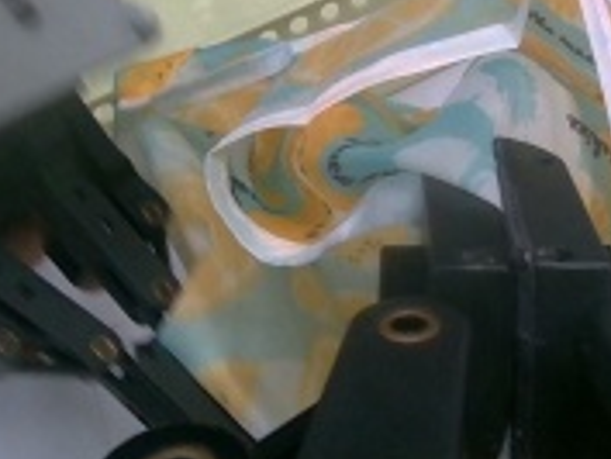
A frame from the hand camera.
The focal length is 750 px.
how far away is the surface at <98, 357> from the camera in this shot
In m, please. 0.199m.
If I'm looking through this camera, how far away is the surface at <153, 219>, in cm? 21.9cm.
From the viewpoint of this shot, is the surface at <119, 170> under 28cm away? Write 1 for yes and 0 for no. 1
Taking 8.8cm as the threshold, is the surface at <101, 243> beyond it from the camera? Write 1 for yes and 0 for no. 1
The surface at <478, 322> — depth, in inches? 3.2in.
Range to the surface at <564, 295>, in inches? 3.0in.
